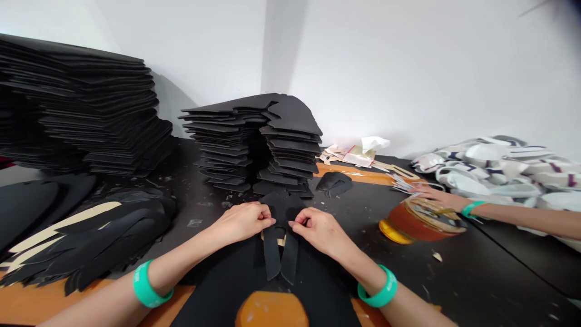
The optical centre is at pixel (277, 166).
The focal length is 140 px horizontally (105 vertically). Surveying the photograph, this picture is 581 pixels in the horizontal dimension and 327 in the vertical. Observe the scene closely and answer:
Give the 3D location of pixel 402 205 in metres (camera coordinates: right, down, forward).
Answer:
(0.245, 0.101, 0.281)

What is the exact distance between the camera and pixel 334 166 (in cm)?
55.5

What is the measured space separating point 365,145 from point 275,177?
422 mm

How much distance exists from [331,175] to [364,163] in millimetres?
168

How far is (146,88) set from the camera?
1.313 ft

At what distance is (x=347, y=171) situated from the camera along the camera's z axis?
543 mm

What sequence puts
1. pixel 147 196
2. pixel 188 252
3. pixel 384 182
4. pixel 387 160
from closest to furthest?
pixel 188 252 < pixel 147 196 < pixel 384 182 < pixel 387 160

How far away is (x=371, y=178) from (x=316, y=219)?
1.266 feet

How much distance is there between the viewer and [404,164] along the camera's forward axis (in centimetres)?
67.4

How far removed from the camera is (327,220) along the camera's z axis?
0.252m

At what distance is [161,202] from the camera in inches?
11.57

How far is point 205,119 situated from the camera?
0.251 m

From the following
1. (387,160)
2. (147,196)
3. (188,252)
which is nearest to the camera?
(188,252)

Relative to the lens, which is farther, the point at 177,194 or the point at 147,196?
the point at 177,194

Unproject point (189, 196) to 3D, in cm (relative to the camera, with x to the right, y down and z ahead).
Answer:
(-21.9, 9.7, 35.3)

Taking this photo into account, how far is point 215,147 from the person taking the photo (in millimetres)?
299

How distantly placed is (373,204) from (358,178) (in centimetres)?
14.1

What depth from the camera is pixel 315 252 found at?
0.267 meters

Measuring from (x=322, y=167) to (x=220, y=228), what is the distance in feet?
1.410

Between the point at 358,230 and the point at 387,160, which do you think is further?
the point at 387,160

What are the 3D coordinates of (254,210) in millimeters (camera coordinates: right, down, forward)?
(-44, 104, 257)

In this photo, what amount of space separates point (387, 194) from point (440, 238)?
0.229 meters

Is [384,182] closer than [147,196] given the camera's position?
No
